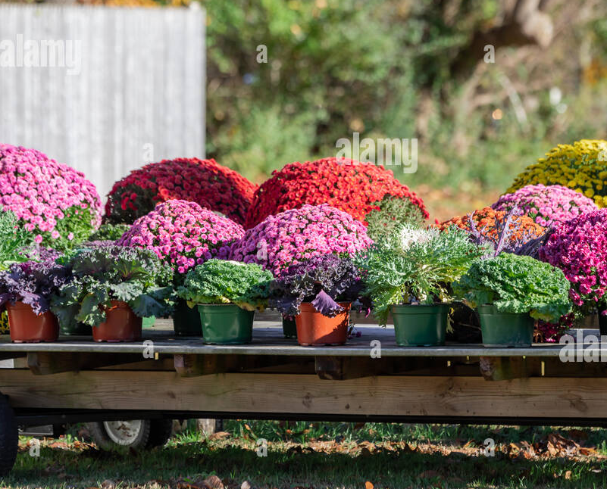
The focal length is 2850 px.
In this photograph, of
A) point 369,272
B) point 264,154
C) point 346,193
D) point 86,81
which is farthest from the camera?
point 264,154

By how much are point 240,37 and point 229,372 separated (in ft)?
91.9

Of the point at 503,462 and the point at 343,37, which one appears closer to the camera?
the point at 503,462

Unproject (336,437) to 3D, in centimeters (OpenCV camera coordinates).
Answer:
(19, 113, 1674)

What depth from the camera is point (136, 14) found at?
30920 mm

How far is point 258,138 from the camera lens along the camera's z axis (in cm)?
4041

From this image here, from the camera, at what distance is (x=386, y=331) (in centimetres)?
1446

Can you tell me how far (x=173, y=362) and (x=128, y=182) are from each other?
14.8 feet

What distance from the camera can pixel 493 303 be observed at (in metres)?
12.3

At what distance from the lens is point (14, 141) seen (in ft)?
98.0

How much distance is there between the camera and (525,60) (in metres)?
46.4

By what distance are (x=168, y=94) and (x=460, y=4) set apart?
1455cm

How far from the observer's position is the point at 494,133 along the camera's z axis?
46.4 meters

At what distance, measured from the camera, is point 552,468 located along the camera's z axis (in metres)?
14.5

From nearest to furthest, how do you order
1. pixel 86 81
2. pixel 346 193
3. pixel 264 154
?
pixel 346 193
pixel 86 81
pixel 264 154

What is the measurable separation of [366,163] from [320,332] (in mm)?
3991

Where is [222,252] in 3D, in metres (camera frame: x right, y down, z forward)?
(-0.41, 0.04, 14.32)

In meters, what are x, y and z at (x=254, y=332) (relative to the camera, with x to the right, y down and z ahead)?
(-0.26, 0.46, 14.84)

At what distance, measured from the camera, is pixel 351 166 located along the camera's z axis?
16.7m

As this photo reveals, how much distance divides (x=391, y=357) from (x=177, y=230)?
1749 millimetres

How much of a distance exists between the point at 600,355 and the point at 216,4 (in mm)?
28705

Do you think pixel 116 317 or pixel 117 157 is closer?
pixel 116 317

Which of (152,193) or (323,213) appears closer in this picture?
(323,213)
